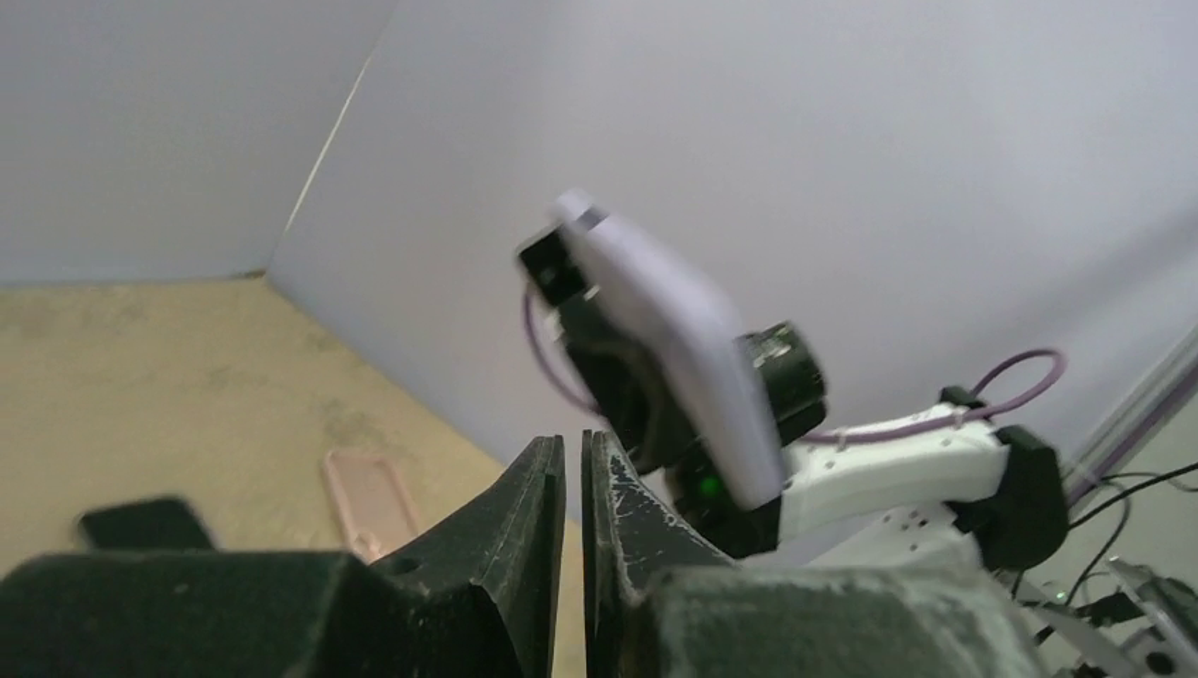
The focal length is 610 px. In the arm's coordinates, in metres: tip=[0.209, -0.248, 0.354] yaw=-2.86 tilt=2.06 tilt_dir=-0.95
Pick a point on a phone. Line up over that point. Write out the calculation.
Phone: pixel (156, 523)
Where the gripper would land: below the picture
Error right in the picture ≈ -0.184 m
Error up in the picture ≈ 0.259 m
Picture right, in the arm's axes = (cos(yaw), sin(yaw)) = (cos(-2.86), sin(-2.86)) = (-0.961, -0.278)
Picture up, in the arm's axes = (-sin(yaw), cos(yaw)) = (0.278, -0.961)
Move = error right · picture right + error up · picture up = -0.184 · (-0.961, -0.278) + 0.259 · (0.278, -0.961) = (0.249, -0.198) m
Goal = tip + move = (0.209, -0.248) + (0.249, -0.198) = (0.458, -0.446) m
Length of the move = √(0.249² + (-0.198)²) = 0.318 m
Lined up before the move (within 0.02 m)? 0.318 ≥ 0.02, so no
